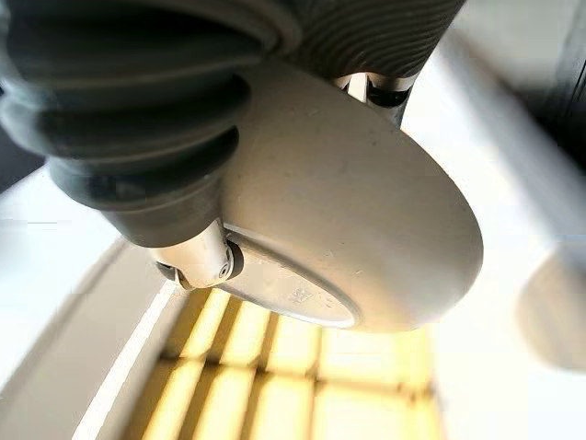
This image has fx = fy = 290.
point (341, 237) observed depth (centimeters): 9
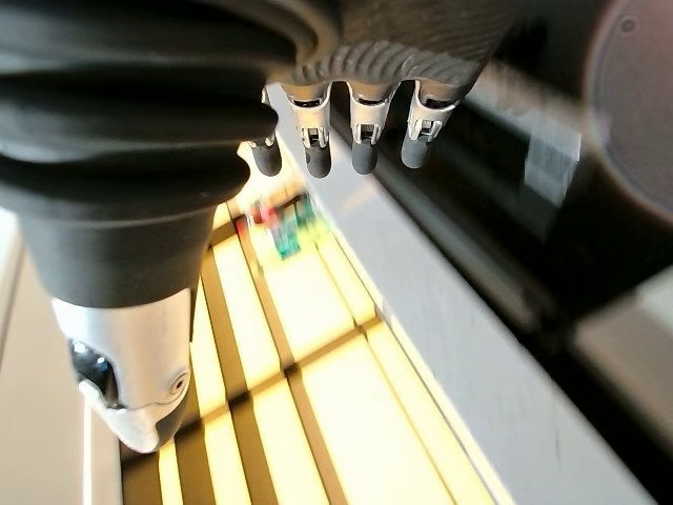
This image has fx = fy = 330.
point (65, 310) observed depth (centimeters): 7
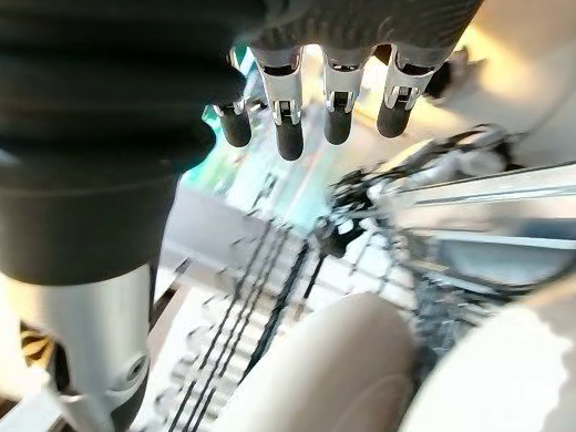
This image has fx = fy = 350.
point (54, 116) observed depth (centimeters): 5
